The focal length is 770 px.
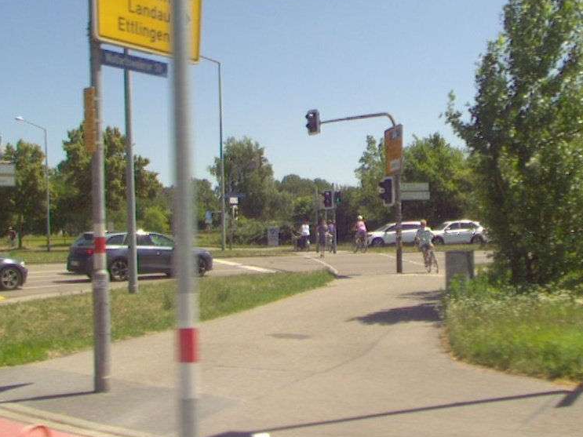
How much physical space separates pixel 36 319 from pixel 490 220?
8019 mm

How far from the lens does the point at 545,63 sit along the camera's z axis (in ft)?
42.1

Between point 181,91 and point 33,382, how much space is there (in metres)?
6.52

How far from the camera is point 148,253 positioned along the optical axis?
23200 millimetres

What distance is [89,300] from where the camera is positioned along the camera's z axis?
1540cm

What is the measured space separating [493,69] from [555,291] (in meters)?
3.68

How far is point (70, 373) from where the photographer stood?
331 inches

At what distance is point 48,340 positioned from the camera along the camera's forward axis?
1012 centimetres

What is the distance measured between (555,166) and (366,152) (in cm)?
4729

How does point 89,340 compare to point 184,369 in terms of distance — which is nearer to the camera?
point 184,369

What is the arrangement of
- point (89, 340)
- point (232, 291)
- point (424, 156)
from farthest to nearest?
1. point (424, 156)
2. point (232, 291)
3. point (89, 340)

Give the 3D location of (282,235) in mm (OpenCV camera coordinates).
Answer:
(-739, 1389, 62918)

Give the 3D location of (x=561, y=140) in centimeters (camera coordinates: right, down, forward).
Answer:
(423, -118, 1206)

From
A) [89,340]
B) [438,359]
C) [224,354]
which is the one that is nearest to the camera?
[438,359]

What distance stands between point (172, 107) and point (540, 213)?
36.0ft

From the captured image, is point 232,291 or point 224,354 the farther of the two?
point 232,291

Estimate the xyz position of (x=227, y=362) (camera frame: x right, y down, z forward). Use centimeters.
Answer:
(-73, 160, 885)

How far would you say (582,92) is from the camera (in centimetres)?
1257

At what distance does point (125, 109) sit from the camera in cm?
1725

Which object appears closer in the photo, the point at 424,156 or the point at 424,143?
the point at 424,156

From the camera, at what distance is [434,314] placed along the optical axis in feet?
41.4

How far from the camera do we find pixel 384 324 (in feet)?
38.0

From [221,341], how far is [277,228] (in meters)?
48.6
